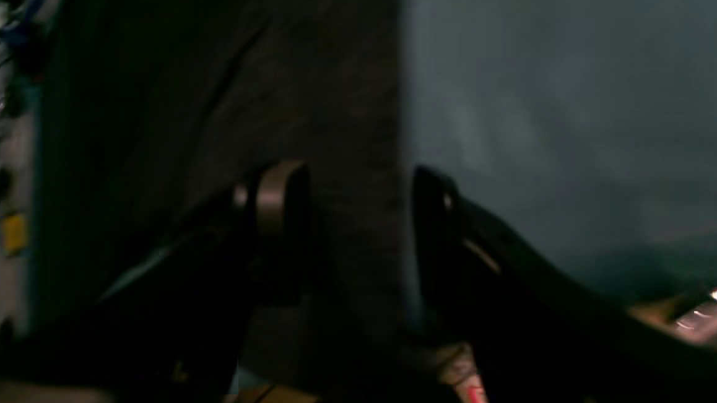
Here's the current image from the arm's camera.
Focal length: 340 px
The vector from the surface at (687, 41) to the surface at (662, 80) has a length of 1.0 centimeters.
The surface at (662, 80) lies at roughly 8.4 centimeters from the camera.
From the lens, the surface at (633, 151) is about 8.7 centimeters away.
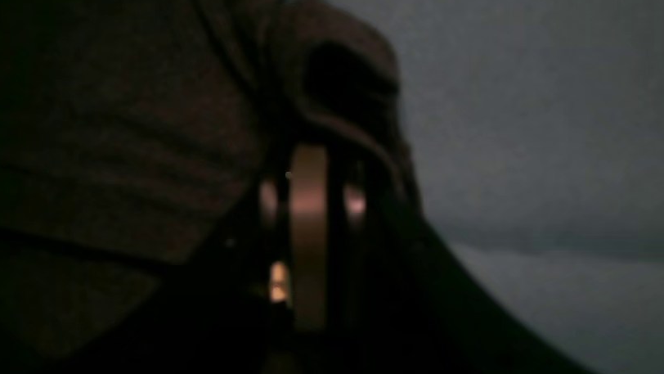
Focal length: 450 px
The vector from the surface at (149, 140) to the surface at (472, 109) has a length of 10.5 centimeters.
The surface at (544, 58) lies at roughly 11.3 centimeters from the camera.
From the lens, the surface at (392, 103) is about 12.1 centimeters away.
